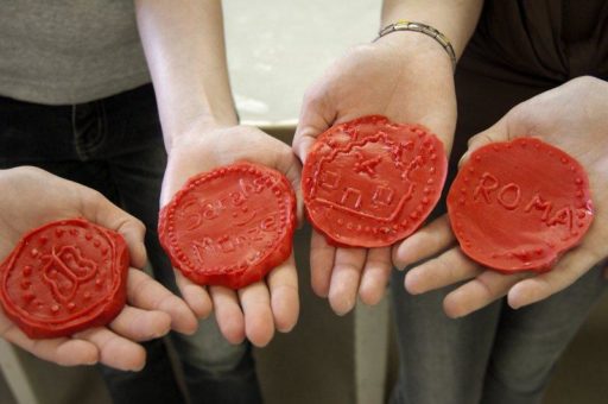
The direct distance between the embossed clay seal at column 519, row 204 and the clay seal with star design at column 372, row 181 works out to 88 mm.
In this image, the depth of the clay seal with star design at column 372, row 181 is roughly 560 mm.
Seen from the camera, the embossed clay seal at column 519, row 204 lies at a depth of 544 mm.
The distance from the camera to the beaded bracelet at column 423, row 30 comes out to 597 mm.
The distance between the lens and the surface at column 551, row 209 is 540 mm.
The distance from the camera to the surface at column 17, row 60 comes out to 578 mm.
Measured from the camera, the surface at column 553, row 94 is 554 mm away.
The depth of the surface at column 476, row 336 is 632 mm.
